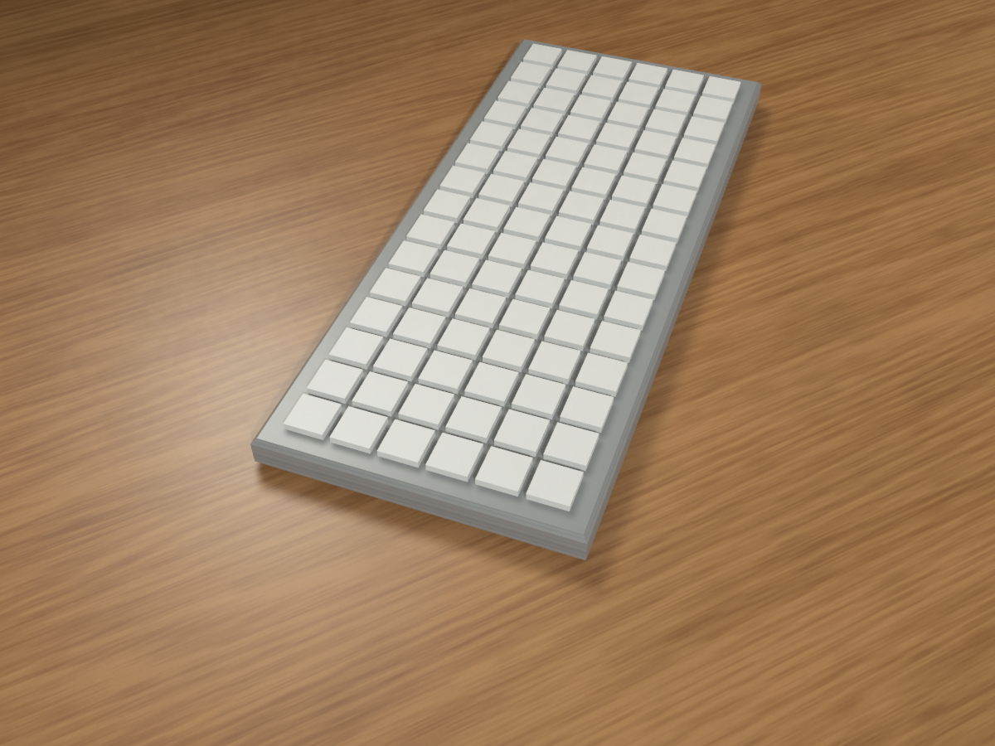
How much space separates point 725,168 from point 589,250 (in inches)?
3.53

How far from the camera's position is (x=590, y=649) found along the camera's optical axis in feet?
1.215

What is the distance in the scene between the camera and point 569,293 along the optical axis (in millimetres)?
463

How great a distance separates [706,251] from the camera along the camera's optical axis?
0.506 meters

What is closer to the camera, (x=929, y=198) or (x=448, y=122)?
(x=929, y=198)

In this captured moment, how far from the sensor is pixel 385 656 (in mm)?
369

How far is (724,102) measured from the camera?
0.557 m

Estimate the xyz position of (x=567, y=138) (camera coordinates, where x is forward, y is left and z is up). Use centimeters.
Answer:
(54.1, -3.4, 11.2)

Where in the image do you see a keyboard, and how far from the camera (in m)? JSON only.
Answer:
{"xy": [522, 300], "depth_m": 0.464}

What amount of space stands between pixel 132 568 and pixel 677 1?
1.491 feet

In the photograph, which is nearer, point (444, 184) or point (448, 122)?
point (444, 184)

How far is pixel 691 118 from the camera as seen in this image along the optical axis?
1.798ft

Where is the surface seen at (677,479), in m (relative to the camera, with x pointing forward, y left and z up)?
(0.418, -0.067, -0.040)

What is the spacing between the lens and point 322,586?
38.8 centimetres

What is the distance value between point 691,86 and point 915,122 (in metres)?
0.117

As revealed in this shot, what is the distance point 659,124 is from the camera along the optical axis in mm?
545

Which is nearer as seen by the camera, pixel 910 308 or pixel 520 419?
pixel 520 419

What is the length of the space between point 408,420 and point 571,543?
0.079m
